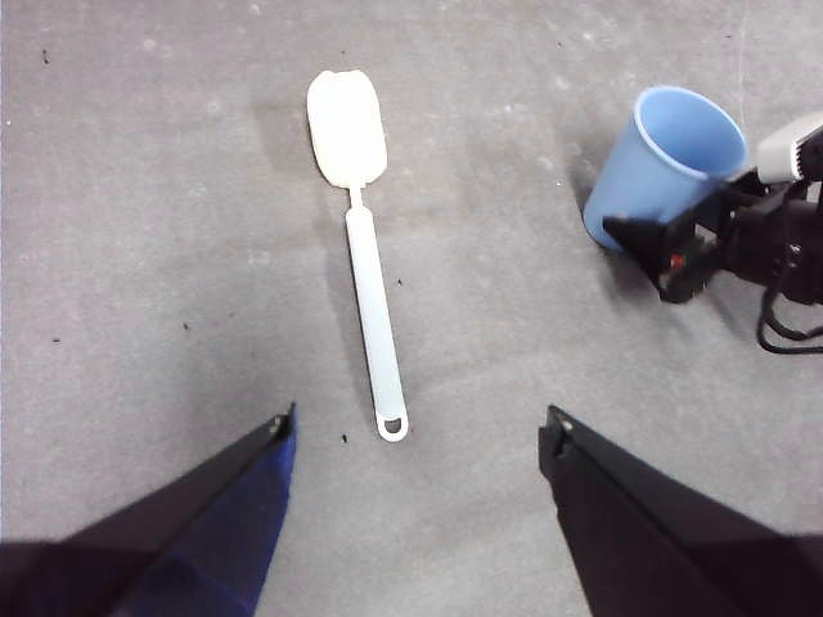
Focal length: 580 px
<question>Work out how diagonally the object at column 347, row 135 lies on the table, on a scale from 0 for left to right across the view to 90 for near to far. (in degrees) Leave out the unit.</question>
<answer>74</answer>
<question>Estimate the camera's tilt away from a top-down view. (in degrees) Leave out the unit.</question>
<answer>31</answer>
